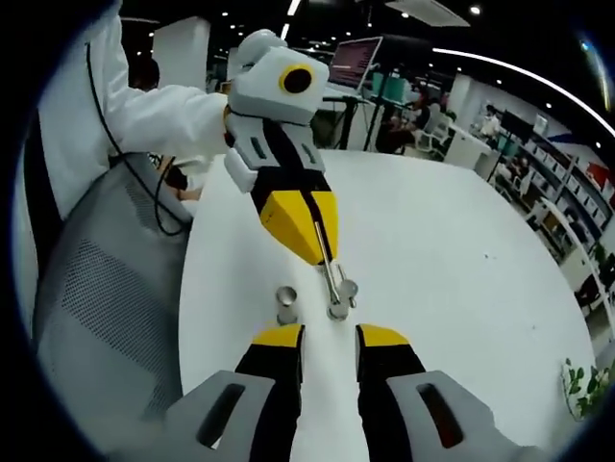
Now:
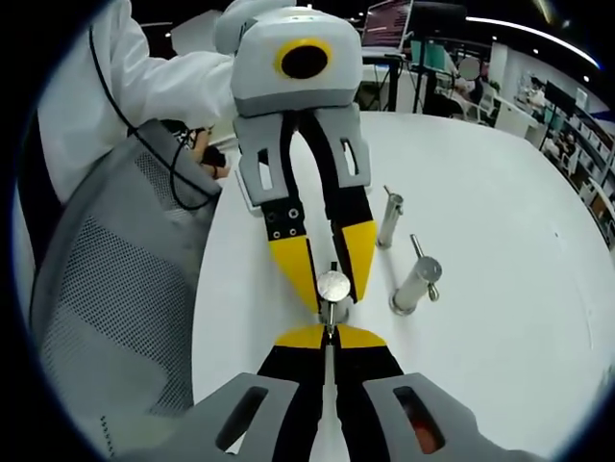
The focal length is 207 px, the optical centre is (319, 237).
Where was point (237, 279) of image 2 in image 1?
[213, 296]
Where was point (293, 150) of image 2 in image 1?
hidden
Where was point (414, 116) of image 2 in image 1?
[363, 154]
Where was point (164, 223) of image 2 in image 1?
[148, 246]
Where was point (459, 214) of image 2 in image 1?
[389, 244]
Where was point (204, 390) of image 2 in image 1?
[191, 384]
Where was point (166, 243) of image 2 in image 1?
[150, 264]
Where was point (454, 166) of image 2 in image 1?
[390, 203]
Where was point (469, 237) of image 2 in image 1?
[396, 263]
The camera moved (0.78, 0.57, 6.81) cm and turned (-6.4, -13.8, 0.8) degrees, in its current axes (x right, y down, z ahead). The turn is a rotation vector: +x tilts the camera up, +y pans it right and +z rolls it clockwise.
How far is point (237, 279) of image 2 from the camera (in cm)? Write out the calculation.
In image 1: (213, 296)
Lens distortion: too large to triangulate
Depth ≈ 19.4 cm
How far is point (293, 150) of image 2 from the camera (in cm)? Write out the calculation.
In image 1: hidden, so can't triangulate
Depth ≈ 34.4 cm
